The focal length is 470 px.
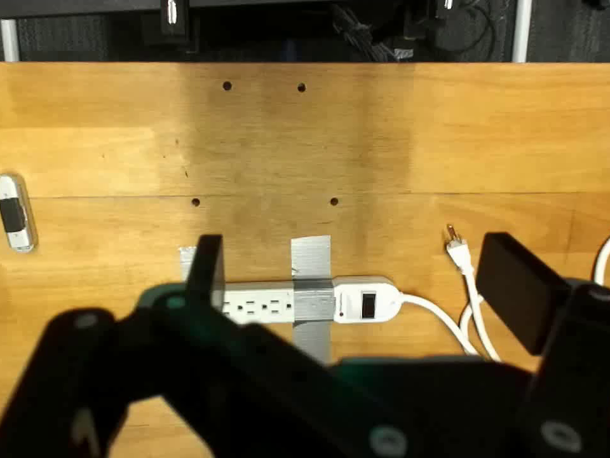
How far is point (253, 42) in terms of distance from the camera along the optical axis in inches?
49.21

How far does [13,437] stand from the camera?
0.07 meters

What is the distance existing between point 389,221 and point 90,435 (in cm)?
50.4

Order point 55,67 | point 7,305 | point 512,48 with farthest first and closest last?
point 512,48
point 7,305
point 55,67

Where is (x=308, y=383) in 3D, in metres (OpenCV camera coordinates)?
(0.001, 0.026, 0.079)

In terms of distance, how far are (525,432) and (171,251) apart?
51.0 cm

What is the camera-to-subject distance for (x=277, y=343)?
90 mm

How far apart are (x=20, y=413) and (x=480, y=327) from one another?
59.0cm

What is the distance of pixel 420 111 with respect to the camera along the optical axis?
20.59 inches

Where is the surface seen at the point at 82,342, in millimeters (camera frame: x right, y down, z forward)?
(-45, 23, 92)

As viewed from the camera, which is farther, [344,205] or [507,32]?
[507,32]

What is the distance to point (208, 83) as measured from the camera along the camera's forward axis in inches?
19.64

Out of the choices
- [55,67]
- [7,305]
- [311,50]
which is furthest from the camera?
[311,50]

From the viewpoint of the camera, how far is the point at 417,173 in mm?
542

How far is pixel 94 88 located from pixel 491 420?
0.52 meters

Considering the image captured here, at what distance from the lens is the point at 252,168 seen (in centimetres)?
52.6

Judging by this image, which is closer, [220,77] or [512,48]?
[220,77]

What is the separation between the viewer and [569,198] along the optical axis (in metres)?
0.56

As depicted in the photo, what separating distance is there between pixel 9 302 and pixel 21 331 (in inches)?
1.59

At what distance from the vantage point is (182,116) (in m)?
0.51

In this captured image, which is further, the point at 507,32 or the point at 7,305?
the point at 507,32

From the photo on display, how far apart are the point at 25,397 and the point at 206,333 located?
34mm

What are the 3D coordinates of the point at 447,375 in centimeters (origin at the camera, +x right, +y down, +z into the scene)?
(2.8, 2.9, 9.3)
